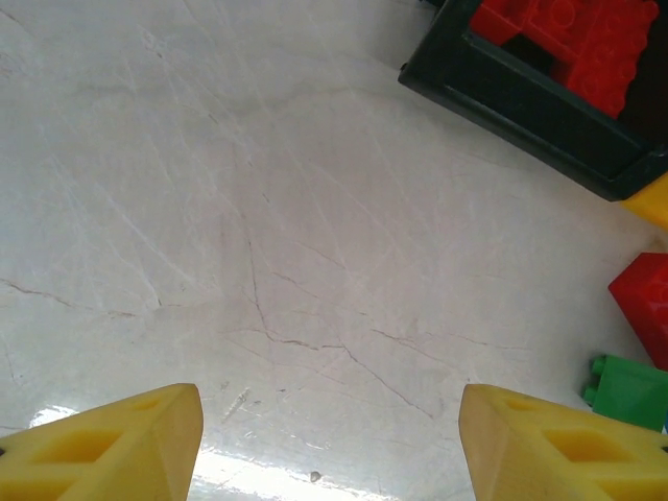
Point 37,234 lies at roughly six inches from the camera.
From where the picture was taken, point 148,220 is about seven inches away.
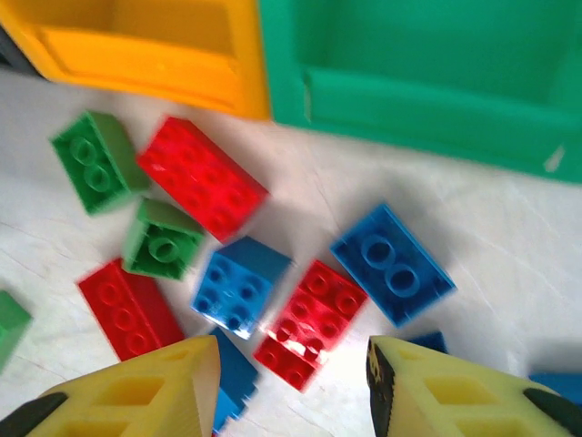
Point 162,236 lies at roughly seven inches from the camera.
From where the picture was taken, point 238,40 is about five inches away.
